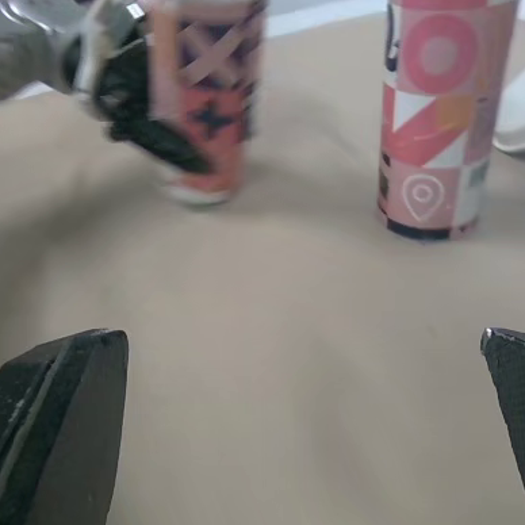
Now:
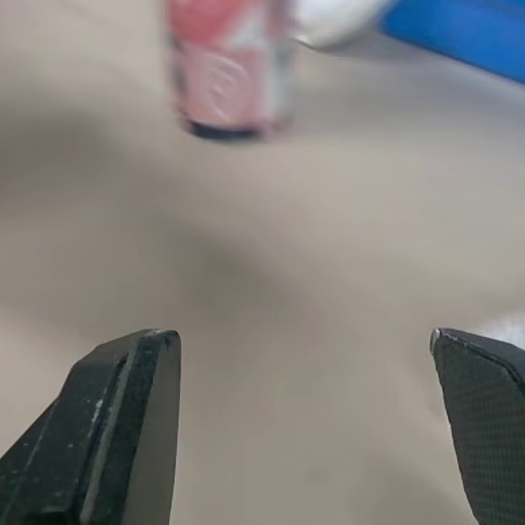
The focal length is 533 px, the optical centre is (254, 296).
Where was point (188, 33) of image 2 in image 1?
[398, 154]
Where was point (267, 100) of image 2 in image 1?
[457, 209]
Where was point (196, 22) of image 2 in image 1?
[406, 145]
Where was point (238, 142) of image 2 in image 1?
[428, 240]
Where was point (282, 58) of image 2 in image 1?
[475, 174]
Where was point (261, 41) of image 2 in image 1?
[459, 161]
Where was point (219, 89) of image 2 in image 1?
[417, 197]
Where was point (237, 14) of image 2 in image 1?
[441, 141]
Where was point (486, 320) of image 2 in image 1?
out of view
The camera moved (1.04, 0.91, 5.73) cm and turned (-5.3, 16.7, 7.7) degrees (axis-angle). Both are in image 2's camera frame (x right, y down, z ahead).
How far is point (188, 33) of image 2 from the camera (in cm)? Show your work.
Same point in image 1: (398, 154)
Lens distortion: small
Corrected for the turn = (398, 154) rotated by (5.3, -16.7, -7.7) degrees = (218, 97)
Parallax in y = 97 − 33 = 64 px
Pixels from centre = 97 − 296 = -199 px
Depth = (focal length × move down − pixels from centre × move ahead) / parallax = (533 × 0.91 − (-199) × 5.73) / 64 = (485.03 − (-1140.27)) / 64 = 1625.3 / 64 = 25.4 cm
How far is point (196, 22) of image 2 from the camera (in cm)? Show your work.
Same point in image 1: (406, 145)
Lens distortion: small
Corrected for the turn = (406, 145) rotated by (5.3, -16.7, -7.7) degrees = (225, 87)
Parallax in y = 87 − 22 = 65 px
Pixels from centre = 87 − 296 = -209 px
Depth = (focal length × move down − pixels from centre × move ahead) / parallax = (533 × 0.91 − (-209) × 5.73) / 65 = (485.03 − (-1197.57)) / 65 = 1682.6 / 65 = 25.9 cm
